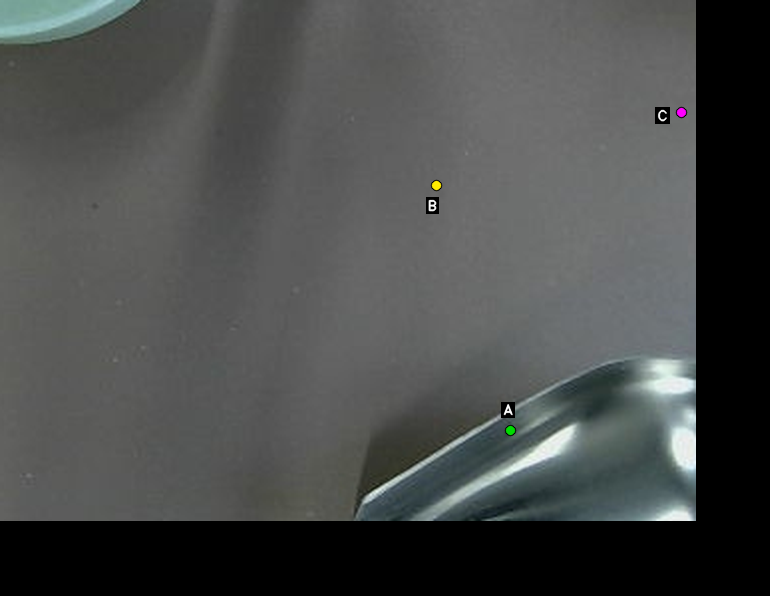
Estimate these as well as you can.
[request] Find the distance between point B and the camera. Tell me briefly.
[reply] The depth is 32.6 cm.
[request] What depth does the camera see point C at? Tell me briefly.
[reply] Estimated at 32.7 cm.
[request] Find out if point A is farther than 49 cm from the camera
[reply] No
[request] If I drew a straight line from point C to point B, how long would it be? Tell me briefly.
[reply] 9.1 cm
